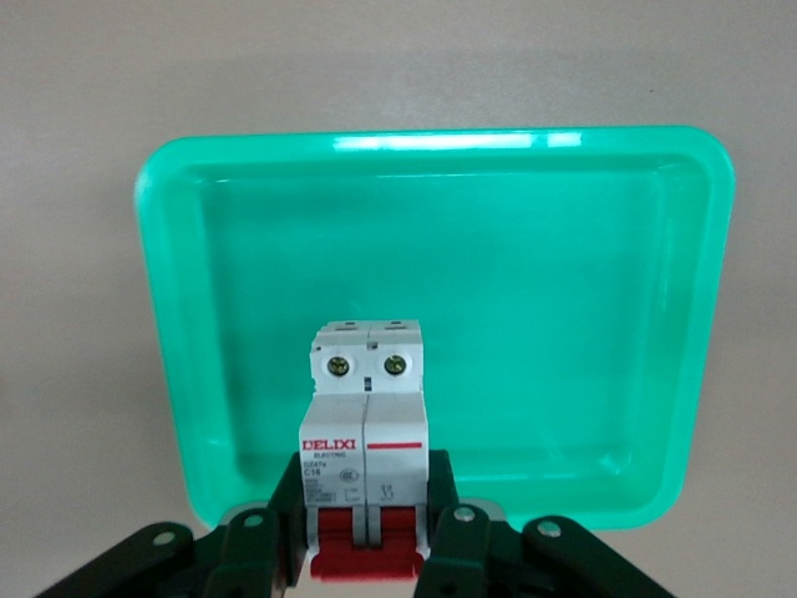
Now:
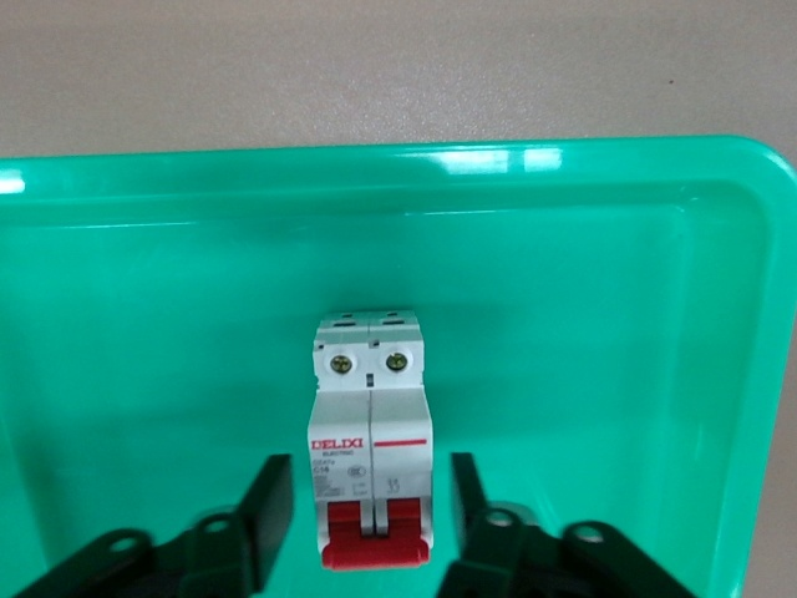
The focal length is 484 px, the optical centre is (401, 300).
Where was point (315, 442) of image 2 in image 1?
moved
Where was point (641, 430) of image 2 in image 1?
[630, 327]
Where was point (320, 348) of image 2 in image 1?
moved
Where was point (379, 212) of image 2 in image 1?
[460, 173]
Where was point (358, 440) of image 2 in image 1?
moved
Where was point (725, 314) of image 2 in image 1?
[684, 243]
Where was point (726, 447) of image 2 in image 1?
[684, 332]
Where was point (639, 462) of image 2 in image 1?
[628, 351]
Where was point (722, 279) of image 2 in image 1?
[682, 219]
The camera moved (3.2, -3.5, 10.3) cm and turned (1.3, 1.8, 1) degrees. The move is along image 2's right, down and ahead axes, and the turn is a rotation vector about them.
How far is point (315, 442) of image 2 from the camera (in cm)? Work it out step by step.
Match in image 1: it moved, so can't triangulate
Depth by eye ≈ 14.2 cm
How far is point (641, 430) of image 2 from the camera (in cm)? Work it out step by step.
Match in image 1: (630, 327)
Lens distortion: small
Corrected for the turn = (630, 327) rotated by (-1.3, -1.8, -1) degrees = (612, 334)
Disparity in y = 334 − 430 = -96 px
Pixels from centre = 334 − 300 = 34 px
Depth = (focal length × move down − pixels from centre × move ahead) ÷ disparity = (484 × (-3.5) − 34 × 10.3) ÷ (-96) = (-1694 − 350.2) ÷ (-96) = -2044.2 ÷ (-96) = 21.3 cm
